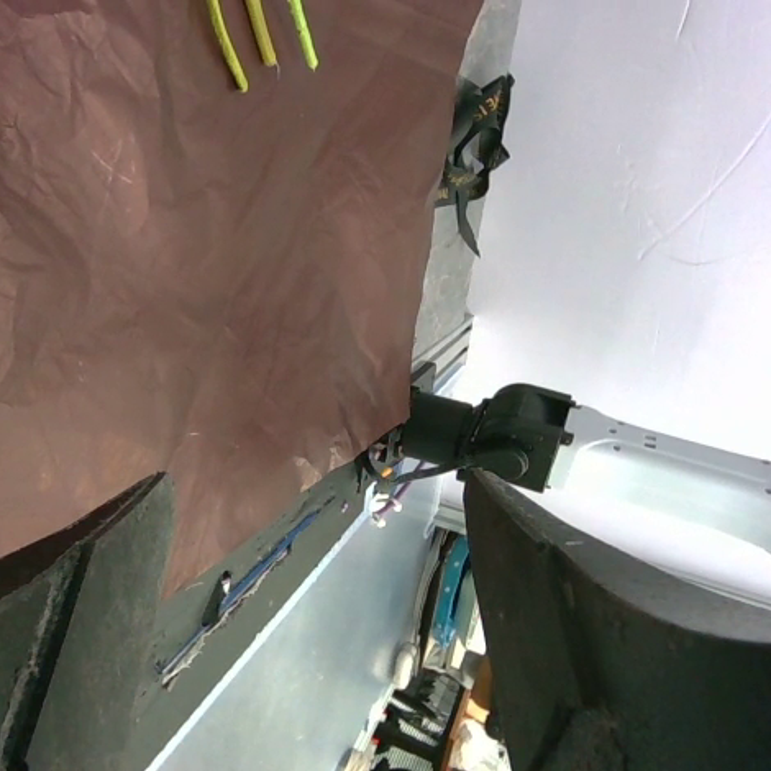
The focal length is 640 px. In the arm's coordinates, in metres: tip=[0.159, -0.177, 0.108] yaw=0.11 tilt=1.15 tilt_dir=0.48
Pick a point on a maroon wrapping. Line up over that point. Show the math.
Maroon wrapping: pixel (87, 266)
Spot straight below the gripper: (6, 383)
Error right in the picture ≈ 0.040 m
Error up in the picture ≈ 0.023 m
Picture right, in the arm's axes = (cos(yaw), sin(yaw)) = (cos(0.11), sin(0.11)) = (0.994, 0.110)
Picture up, in the arm's axes = (-sin(yaw), cos(yaw)) = (-0.110, 0.994)
Move = error right × picture right + error up × picture up = 0.040 × (0.994, 0.110) + 0.023 × (-0.110, 0.994) = (0.037, 0.027) m
New position = tip + move = (0.159, -0.177) + (0.037, 0.027) = (0.196, -0.150) m
Distance to move = √(0.037² + 0.027²) = 0.046 m
Lined up before moving (within 0.02 m)? 0.046 ≥ 0.02, so no
